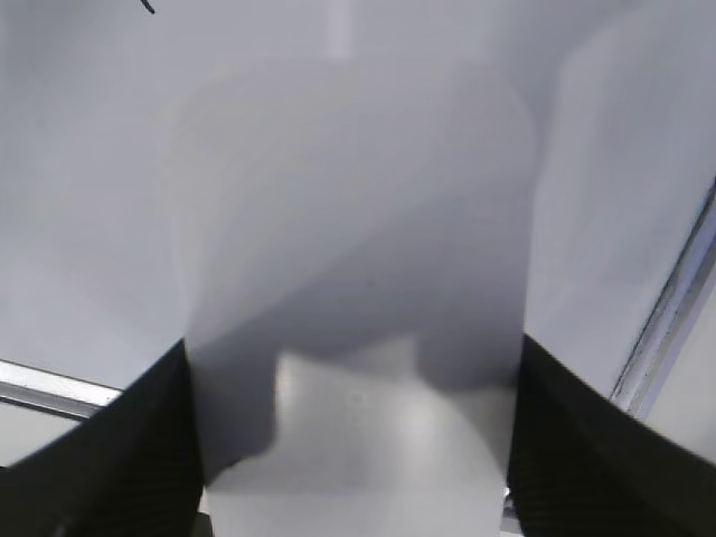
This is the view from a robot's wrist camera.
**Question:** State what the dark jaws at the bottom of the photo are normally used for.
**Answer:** gripping and holding things

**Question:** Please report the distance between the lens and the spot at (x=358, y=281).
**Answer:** 10 cm

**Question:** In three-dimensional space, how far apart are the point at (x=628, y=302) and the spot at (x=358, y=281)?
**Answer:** 19 cm

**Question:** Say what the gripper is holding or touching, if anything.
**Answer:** a blurry pale grey object

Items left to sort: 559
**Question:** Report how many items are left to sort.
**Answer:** There are 559 items left to sort.

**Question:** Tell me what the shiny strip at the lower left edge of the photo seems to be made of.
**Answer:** It seems to be made of metal.

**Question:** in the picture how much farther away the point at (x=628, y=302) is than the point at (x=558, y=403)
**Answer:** 15 cm

